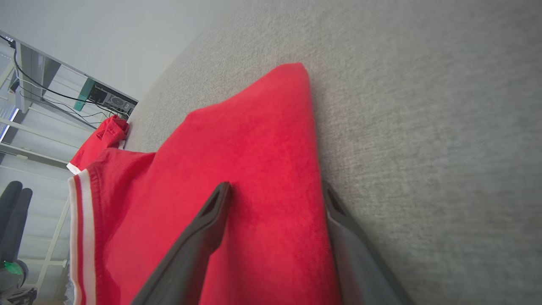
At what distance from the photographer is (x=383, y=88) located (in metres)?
0.081

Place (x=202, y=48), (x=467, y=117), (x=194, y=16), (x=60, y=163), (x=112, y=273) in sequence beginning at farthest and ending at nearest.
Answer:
(x=60, y=163) → (x=194, y=16) → (x=202, y=48) → (x=112, y=273) → (x=467, y=117)

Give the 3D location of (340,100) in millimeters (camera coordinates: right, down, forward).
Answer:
(31, -23, 93)

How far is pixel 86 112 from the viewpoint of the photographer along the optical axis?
4.440ft

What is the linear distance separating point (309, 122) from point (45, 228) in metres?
2.447

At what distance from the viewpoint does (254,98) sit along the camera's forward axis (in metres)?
0.106

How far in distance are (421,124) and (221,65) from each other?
0.596ft

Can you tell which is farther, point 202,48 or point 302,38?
point 202,48

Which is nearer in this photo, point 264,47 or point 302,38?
point 302,38

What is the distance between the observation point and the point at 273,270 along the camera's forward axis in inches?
3.02

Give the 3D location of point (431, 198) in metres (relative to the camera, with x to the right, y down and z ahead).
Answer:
(0.048, 0.014, 0.061)

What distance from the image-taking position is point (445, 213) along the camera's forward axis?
0.058 m

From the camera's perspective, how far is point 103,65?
822mm

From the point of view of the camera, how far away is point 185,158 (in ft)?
0.422

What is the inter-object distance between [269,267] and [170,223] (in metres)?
0.074

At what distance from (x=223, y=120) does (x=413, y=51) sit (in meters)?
0.090

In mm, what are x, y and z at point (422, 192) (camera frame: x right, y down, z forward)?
(47, 13, 63)

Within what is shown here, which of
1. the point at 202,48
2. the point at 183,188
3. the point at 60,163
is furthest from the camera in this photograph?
the point at 60,163

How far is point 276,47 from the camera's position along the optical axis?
0.144m

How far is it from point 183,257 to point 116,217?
0.143 m

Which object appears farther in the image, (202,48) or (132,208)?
(202,48)

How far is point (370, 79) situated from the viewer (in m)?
0.087
